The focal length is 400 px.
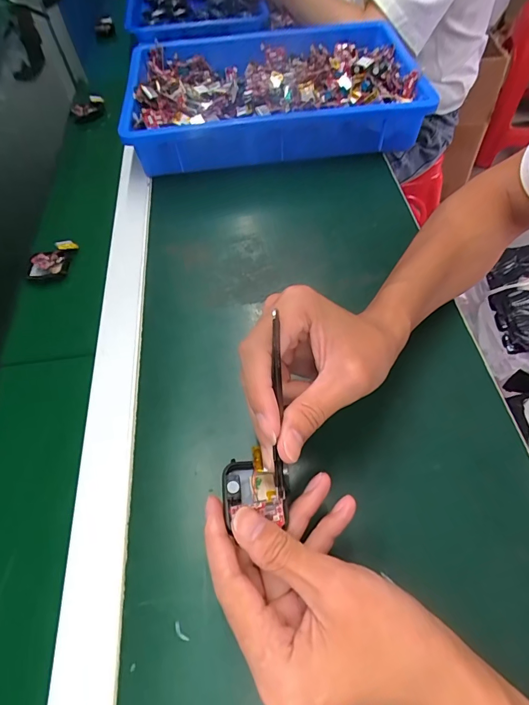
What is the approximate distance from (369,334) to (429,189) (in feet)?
3.09

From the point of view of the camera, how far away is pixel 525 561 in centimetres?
25.6

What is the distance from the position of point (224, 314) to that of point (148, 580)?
229 mm

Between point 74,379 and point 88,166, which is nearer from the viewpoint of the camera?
point 74,379

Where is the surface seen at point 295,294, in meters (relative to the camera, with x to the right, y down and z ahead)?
(0.018, -0.034, 0.240)

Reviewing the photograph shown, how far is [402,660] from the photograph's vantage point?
0.18m

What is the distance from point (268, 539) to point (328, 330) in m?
0.12

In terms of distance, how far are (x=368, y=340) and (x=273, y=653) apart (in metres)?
0.17

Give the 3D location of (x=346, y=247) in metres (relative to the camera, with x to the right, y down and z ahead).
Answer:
(0.087, -0.112, 0.426)

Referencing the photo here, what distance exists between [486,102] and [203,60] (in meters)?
1.03

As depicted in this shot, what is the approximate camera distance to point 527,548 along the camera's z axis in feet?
0.85

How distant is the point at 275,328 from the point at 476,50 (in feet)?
2.92

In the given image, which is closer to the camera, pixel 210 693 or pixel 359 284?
pixel 210 693

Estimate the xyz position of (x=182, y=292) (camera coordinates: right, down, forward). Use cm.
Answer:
(-8.3, -6.1, 40.8)

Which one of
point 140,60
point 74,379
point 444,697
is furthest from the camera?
point 140,60

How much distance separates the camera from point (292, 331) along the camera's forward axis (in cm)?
23.4

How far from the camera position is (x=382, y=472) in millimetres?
301

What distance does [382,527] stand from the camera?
0.919 feet

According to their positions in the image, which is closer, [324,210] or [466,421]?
[466,421]

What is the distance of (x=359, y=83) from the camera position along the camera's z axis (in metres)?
0.51

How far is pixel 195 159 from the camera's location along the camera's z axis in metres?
0.48

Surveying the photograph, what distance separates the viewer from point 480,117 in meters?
1.23

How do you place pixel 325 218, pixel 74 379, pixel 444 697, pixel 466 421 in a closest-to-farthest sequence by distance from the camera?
pixel 444 697 < pixel 466 421 < pixel 74 379 < pixel 325 218
